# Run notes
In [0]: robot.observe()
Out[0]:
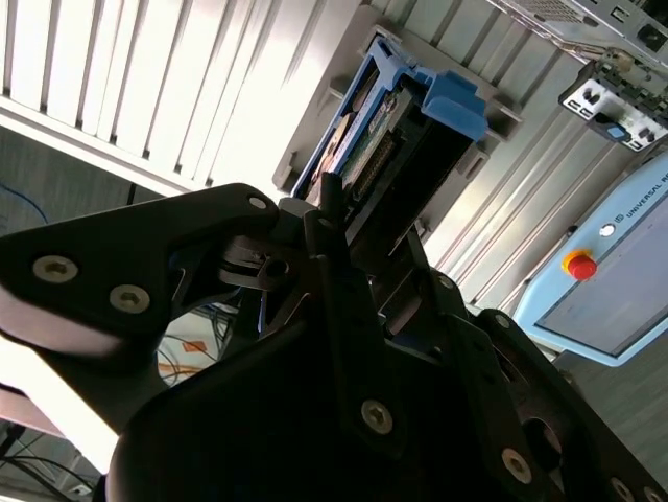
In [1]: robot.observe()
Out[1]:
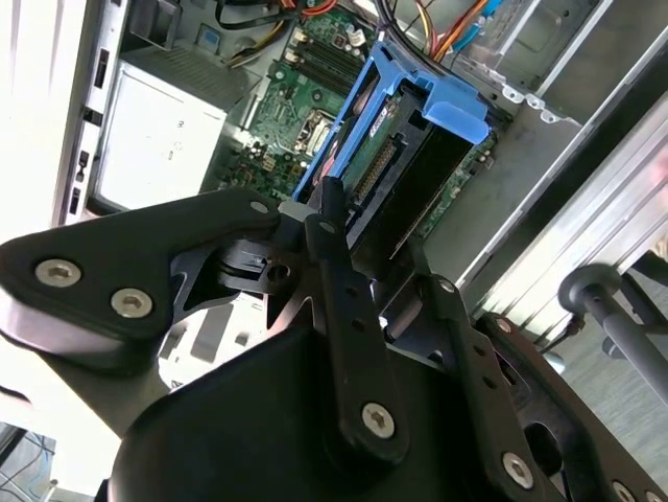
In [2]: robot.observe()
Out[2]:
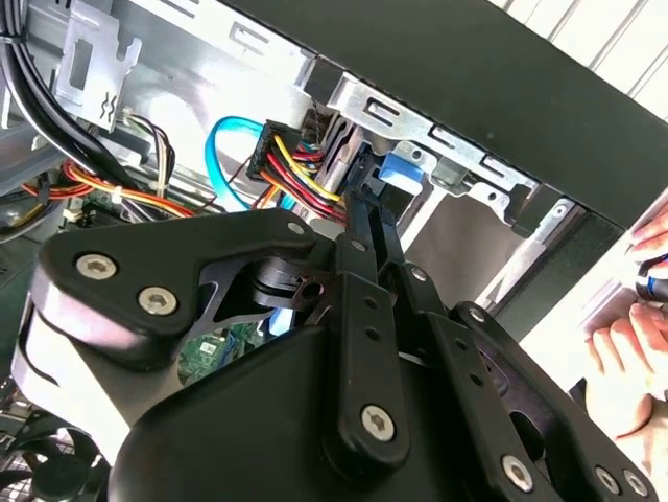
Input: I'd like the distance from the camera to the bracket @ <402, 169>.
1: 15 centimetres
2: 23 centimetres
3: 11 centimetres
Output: 1
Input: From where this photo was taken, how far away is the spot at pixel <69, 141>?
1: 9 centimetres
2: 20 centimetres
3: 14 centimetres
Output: 2
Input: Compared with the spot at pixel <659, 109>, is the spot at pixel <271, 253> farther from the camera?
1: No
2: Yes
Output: 1
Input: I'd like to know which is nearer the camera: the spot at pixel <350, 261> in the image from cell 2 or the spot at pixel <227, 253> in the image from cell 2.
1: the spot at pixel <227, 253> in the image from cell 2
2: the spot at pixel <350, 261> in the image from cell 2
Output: 1
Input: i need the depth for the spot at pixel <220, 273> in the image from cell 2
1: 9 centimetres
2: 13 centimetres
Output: 1
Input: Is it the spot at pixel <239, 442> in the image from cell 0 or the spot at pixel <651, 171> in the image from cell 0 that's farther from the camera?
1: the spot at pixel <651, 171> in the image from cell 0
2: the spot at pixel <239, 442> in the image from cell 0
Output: 1
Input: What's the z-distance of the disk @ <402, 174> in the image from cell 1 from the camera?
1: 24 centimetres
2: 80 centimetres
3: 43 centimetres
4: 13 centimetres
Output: 4
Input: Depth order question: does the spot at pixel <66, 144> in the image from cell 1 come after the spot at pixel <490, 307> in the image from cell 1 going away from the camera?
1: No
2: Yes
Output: 1
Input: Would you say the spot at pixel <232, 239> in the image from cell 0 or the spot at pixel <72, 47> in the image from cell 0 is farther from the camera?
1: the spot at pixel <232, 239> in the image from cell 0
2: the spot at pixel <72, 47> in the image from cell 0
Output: 2
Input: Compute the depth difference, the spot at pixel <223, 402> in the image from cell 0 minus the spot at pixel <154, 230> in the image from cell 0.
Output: -2 centimetres.
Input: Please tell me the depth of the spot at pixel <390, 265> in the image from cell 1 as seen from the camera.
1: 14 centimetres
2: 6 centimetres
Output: 1
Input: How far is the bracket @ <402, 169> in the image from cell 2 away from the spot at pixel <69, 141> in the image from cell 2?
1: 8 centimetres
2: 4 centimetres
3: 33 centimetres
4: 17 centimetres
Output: 4
